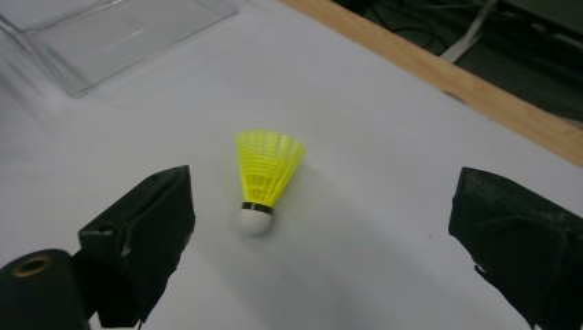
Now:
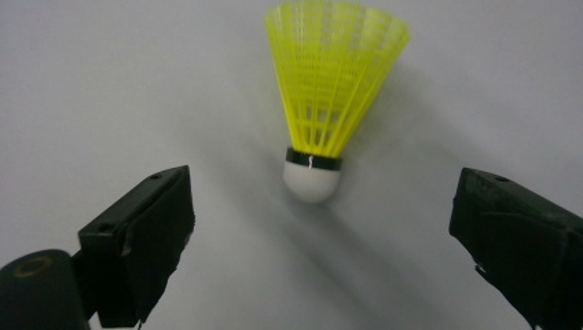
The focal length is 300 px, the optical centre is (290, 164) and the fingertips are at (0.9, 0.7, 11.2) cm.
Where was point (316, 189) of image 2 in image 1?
[258, 223]
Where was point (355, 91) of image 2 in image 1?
[278, 171]
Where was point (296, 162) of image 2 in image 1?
[246, 208]
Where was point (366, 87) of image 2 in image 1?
[283, 169]
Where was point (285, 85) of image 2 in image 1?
[243, 168]
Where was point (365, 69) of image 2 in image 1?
[282, 161]
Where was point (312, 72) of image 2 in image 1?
[257, 160]
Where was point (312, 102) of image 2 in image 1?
[256, 176]
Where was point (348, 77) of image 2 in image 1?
[274, 164]
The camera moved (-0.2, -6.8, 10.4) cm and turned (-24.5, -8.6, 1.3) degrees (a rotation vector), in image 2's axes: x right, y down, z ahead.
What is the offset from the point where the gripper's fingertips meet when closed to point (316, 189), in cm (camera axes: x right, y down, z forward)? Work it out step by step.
In image 1: (258, 223)
Lens distortion: small
Corrected for the turn = (258, 223) rotated by (24.5, 8.6, -1.3) degrees = (304, 93)
Parallax in y = 93 - 189 = -96 px
Pixels from centre = 93 - 164 = -71 px
Depth = (focal length × move down - pixels from centre × move ahead) / parallax = (300 × (-6.8) - (-71) × 10.4) / (-96) = (-2040 - (-738.4)) / (-96) = -1301.6 / (-96) = 13.6 cm
Right of the camera = (x - centre x) × depth / focal length = (316 - 290) × 13.6 / 300 = 1.2 cm
Down from the camera = (y - centre y) × depth / focal length = (189 - 164) × 13.6 / 300 = 1.1 cm
From the fingertips = (right, down, depth) - fingertips = (1.2, 1.1, 13.6) - (0.9, 0.7, 11.2) = (0.3, 0.4, 2.4) cm
Between the fingers? no
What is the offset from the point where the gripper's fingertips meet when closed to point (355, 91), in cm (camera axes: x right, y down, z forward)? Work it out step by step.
In image 1: (278, 171)
Lens distortion: small
Corrected for the turn = (278, 171) rotated by (24.5, 8.6, -1.3) degrees = (323, 35)
Parallax in y = 35 - 91 = -56 px
Pixels from centre = 35 - 164 = -129 px
Depth = (focal length × move down - pixels from centre × move ahead) / parallax = (300 × (-6.8) - (-129) × 10.4) / (-56) = (-2040 - (-1341.6)) / (-56) = -698.4 / (-56) = 12.5 cm
Right of the camera = (x - centre x) × depth / focal length = (355 - 290) × 12.5 / 300 = 2.7 cm
Down from the camera = (y - centre y) × depth / focal length = (91 - 164) × 12.5 / 300 = -3.0 cm
From the fingertips = (right, down, depth) - fingertips = (2.7, -3.0, 12.5) - (0.9, 0.7, 11.2) = (1.8, -3.7, 1.3) cm
Between the fingers? no
